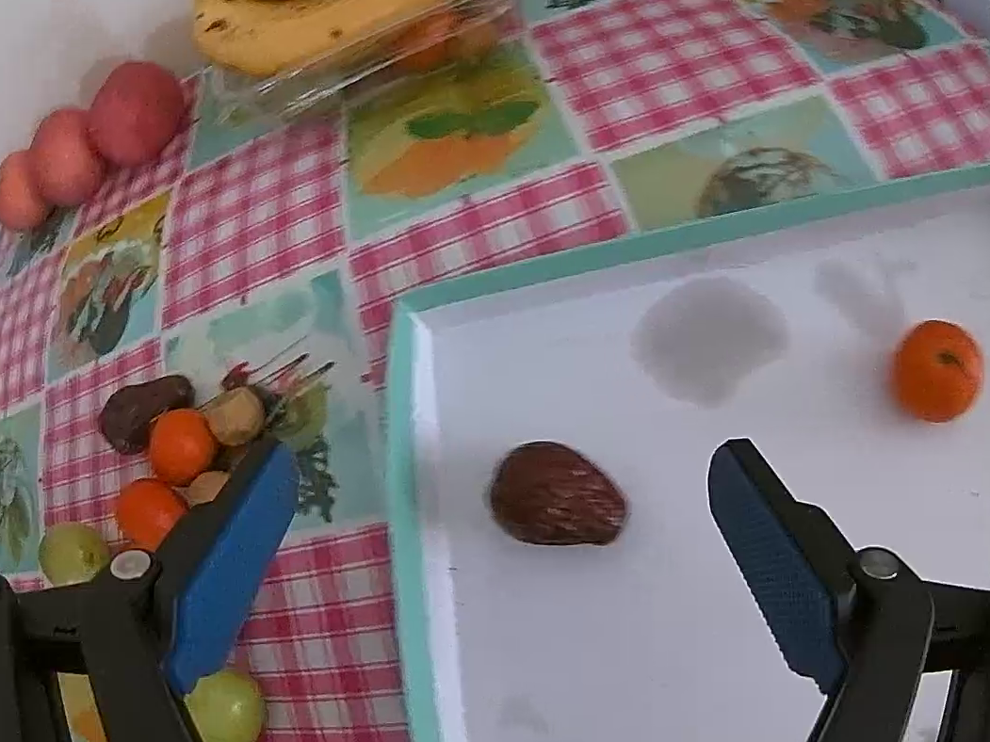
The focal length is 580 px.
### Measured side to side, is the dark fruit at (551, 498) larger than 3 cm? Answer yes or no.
Yes

